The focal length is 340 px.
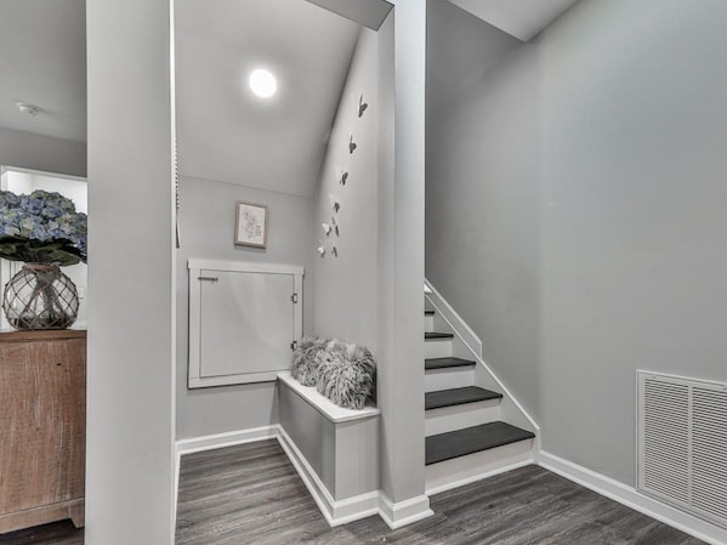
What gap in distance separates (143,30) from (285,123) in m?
1.44

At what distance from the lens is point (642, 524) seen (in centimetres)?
156

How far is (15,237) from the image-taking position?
3.71 feet

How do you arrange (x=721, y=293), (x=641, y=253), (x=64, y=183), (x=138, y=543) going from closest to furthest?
1. (x=138, y=543)
2. (x=721, y=293)
3. (x=641, y=253)
4. (x=64, y=183)

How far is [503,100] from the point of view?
249cm

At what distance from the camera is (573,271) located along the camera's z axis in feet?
6.63

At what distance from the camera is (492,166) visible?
2.57 m

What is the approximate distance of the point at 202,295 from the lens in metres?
2.41

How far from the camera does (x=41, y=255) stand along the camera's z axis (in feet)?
3.94

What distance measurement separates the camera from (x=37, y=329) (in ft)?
3.83

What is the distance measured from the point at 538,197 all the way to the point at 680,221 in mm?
749

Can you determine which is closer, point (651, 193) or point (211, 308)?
point (651, 193)

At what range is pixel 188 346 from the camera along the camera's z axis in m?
2.36

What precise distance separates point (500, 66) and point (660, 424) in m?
2.40

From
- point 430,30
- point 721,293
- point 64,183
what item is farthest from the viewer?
point 430,30

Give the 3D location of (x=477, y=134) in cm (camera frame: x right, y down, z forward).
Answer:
(88, -107, 271)

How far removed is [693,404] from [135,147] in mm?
2396

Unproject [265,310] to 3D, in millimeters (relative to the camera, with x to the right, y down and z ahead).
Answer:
(-750, 288, 2609)

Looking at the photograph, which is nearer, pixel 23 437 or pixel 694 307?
pixel 23 437

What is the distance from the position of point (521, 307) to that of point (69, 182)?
2.92m

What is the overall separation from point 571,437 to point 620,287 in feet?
2.95

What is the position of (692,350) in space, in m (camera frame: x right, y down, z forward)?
(1.46, 0.35, 1.54)

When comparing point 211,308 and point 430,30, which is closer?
point 211,308
